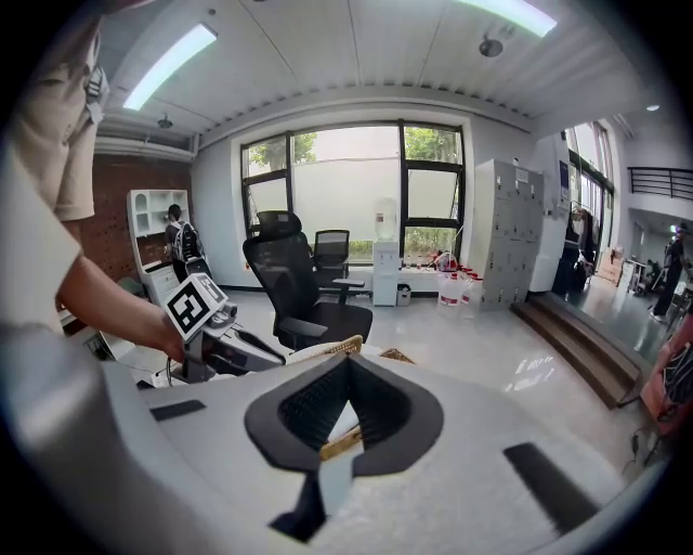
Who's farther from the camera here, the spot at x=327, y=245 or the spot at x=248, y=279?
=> The spot at x=248, y=279.
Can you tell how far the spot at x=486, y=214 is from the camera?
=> About 5 ft.
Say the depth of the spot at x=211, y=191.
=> About 7 ft.
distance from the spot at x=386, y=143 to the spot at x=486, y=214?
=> About 6 ft.
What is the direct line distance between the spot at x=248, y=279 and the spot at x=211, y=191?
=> About 6 ft.
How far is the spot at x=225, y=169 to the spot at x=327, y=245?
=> About 7 ft.
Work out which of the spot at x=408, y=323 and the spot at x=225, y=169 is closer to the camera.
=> The spot at x=408, y=323.
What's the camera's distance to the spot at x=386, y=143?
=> About 7 ft.
